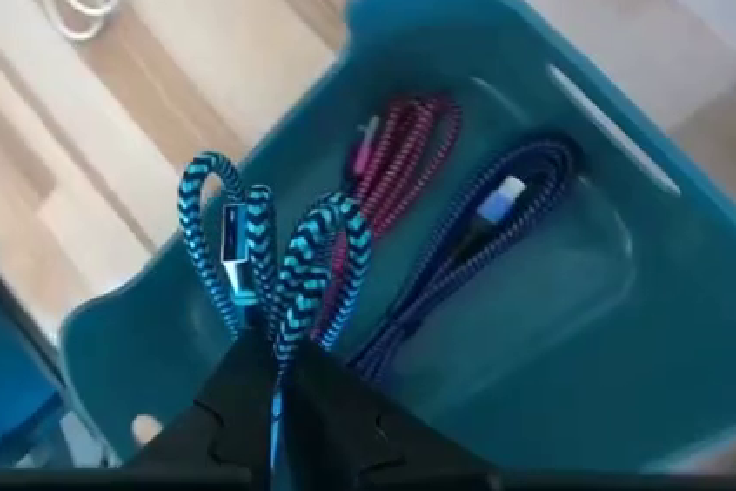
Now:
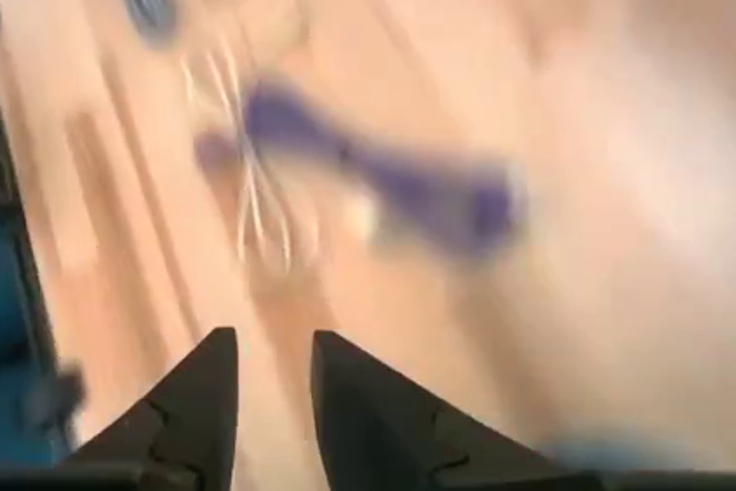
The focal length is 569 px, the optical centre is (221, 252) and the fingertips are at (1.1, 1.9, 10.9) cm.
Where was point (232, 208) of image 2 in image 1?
out of view
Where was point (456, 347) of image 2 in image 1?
[275, 6]
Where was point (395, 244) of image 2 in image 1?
out of view
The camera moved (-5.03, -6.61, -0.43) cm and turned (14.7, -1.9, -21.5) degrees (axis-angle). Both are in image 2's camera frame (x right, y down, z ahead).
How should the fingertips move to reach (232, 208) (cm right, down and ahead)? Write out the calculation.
Match in image 1: out of view, so can't triangulate
Depth by eye: about 33.2 cm
Right of the camera = (x - centre x) * depth / focal length = (232 - 221) * 33.2 / 569 = 0.6 cm
Down from the camera = (y - centre y) * depth / focal length = (208 - 252) * 33.2 / 569 = -2.6 cm
Offset = (right, down, depth) - fingertips = (0.6, -2.6, 33.2) - (1.1, 1.9, 10.9) = (-0.5, -4.5, 22.3) cm
Between the fingers? no
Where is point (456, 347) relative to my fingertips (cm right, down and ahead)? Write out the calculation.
Match in image 1: (275, 6)
Lens distortion: small
Without the rotation = (275, 6) rotated by (-14.7, 1.9, 21.5) degrees = (345, 198)
Disparity in y = 198 - 347 = -149 px
Pixels from centre = 198 - 252 = -54 px
Depth = (focal length * move down - pixels from centre * move ahead) / disparity = (569 * (-6.61) - (-54) * (-0.43)) / (-149) = (-3761.09 - 23.22) / (-149) = -3784.31 / (-149) = 25.4 cm
Right of the camera = (x - centre x) * depth / focal length = (456 - 221) * 25.4 / 569 = 10.5 cm
Down from the camera = (y - centre y) * depth / focal length = (347 - 252) * 25.4 / 569 = 4.2 cm
Offset = (right, down, depth) - fingertips = (10.5, 4.2, 25.4) - (1.1, 1.9, 10.9) = (9.4, 2.3, 14.5) cm
Between the fingers? no
